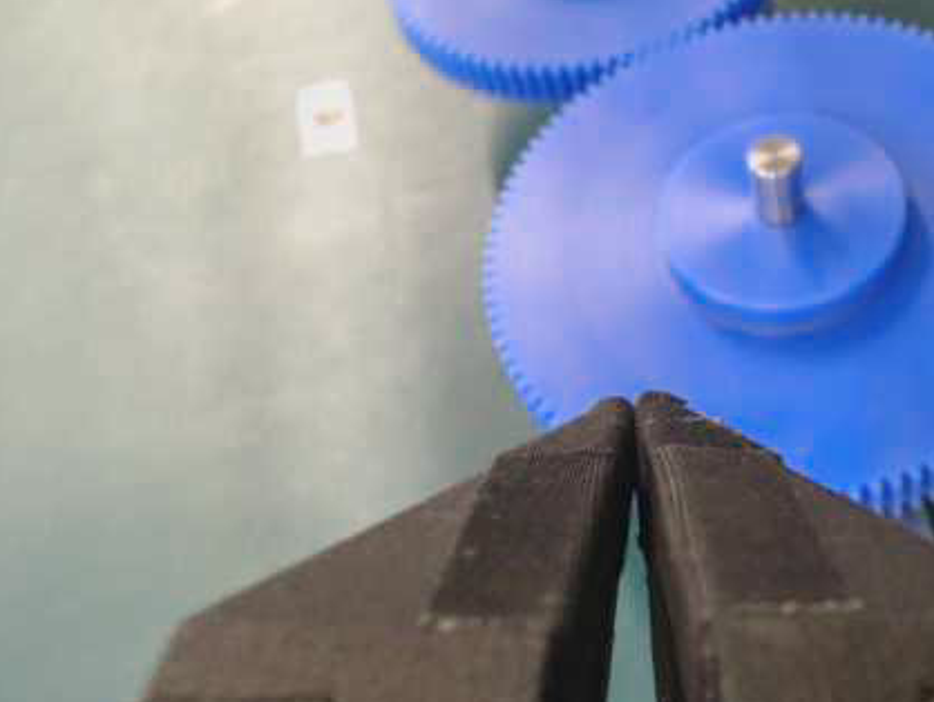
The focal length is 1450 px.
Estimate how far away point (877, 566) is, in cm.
9.6
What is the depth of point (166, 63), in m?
0.49
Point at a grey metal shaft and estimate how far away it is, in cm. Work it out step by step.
Pixel: (776, 157)
Opposite edges: (775, 137), (775, 224)
Size in the image = 224 - 137 = 87 px
Actual size ≈ 2.0 cm
Distance = focal length * actual size / size in the image = 1450 * 2.0 / 87 = 33.3 cm
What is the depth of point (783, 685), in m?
0.08
